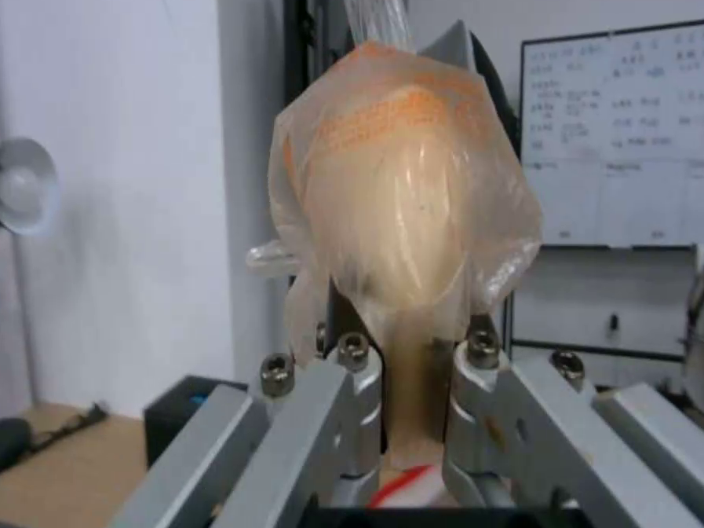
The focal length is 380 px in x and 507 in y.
What's the distance to the spot at [9, 219] from the camera position? A rough figure will do.
63 cm
Where along the depth axis is the spot at [45, 199], counting from the camera? A rough figure will do.
69 cm
Which is farther out, the spot at [5, 276] or the spot at [534, 46]?
the spot at [534, 46]
I'm checking: the spot at [695, 143] further than 110 cm from the camera? Reply YES or NO.
YES
Please estimate how far the spot at [260, 320] lies from the spot at [5, 276]. A rough figure will do.
56 cm
Give me the depth of the spot at [260, 320]. A rough figure will do.
84 cm
